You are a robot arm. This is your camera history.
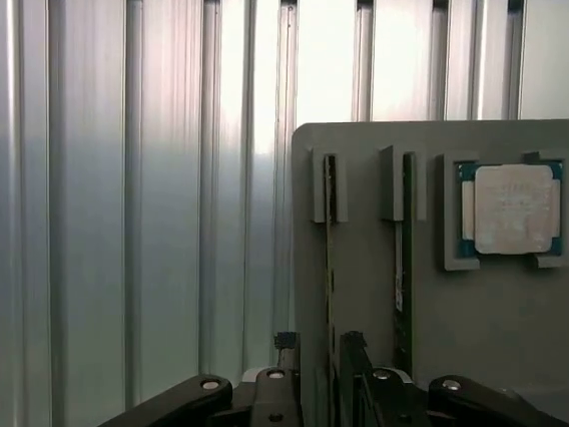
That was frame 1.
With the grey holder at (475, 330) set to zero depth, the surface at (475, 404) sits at -11.1 cm.
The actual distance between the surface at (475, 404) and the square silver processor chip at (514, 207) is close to 12.6 cm.
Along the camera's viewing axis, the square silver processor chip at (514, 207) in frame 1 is 18.5 cm out.
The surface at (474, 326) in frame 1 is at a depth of 19.9 cm.
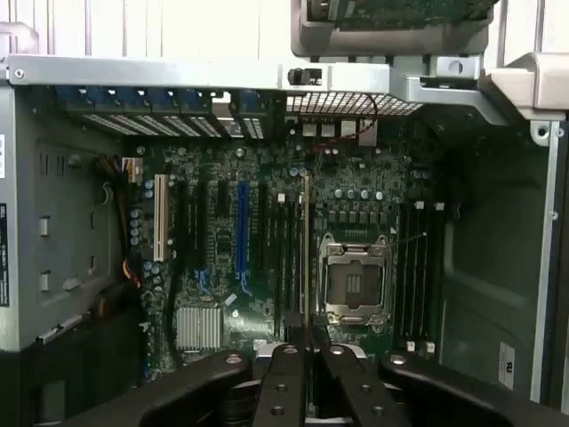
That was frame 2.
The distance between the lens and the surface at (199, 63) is 20.4 cm.
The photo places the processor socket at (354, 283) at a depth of 36.3 cm.
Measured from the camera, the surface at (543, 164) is 21.8 cm away.
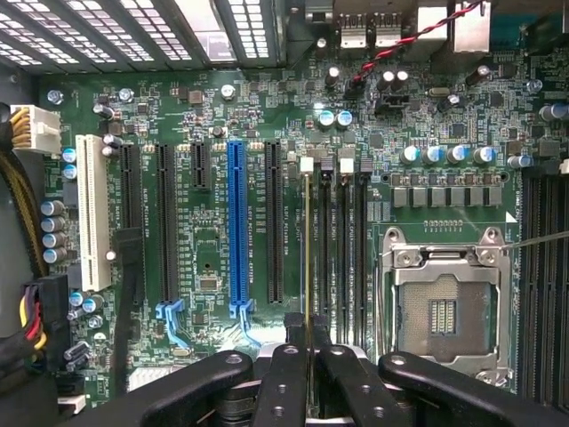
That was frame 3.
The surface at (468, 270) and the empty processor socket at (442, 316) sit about 3.1 cm from each other.
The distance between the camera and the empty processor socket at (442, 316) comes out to 20.1 cm.
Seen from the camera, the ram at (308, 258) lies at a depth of 20.0 cm.
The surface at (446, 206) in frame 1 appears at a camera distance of 18.8 cm.
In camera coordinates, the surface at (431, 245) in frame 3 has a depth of 19.9 cm.
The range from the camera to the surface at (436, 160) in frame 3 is 19.0 cm.
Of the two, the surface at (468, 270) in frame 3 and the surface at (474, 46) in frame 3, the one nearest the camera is the surface at (474, 46) in frame 3.
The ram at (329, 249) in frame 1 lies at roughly 18.8 cm from the camera.
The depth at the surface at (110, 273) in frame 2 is 33.7 cm.
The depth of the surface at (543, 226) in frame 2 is 21.4 cm.
